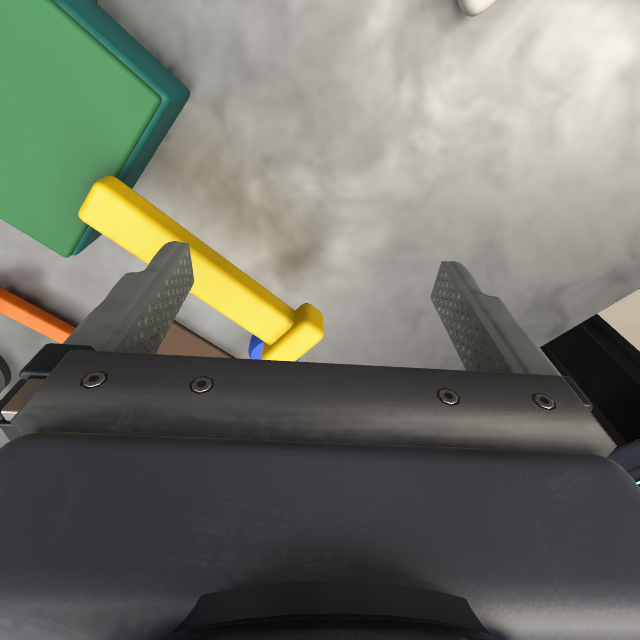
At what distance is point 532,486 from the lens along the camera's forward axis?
0.191 feet

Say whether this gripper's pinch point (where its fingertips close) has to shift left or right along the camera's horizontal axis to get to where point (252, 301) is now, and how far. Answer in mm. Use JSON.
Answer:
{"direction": "left", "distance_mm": 46}

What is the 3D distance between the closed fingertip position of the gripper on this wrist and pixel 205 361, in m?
0.094

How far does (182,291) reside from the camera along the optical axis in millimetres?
146

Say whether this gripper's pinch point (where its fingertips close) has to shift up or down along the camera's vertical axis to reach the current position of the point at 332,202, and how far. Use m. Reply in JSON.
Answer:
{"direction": "up", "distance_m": 0.074}

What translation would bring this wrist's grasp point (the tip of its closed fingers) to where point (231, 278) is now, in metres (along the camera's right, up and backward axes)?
(-0.058, 0.006, -0.078)

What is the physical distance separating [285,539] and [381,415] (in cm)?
2.8

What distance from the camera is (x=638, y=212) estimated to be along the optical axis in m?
0.300

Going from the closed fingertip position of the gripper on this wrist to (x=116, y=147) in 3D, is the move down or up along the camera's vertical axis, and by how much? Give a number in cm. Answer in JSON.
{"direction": "up", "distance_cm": 8.1}

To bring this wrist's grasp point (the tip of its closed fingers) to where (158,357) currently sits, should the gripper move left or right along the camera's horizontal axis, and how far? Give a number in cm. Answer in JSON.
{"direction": "left", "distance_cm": 3.3}

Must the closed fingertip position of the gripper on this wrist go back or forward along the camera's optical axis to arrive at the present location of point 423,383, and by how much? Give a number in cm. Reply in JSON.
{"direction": "back", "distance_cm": 8.6}

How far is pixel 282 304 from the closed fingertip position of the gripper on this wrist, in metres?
0.108

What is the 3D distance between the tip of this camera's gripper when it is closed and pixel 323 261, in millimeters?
163

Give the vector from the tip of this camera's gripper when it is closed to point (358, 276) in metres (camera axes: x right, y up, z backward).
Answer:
(0.038, 0.018, -0.170)

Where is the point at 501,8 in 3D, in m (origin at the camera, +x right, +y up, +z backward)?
(0.113, 0.194, -0.221)

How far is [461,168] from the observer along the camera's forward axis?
0.909 feet

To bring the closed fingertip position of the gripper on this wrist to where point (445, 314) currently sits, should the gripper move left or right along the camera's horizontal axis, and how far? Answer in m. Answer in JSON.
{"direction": "right", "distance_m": 0.055}

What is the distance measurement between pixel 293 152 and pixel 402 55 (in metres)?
0.095

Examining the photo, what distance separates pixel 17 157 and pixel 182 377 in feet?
0.779

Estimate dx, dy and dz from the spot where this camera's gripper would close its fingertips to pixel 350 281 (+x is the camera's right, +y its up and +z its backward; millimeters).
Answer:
(31, 14, -173)
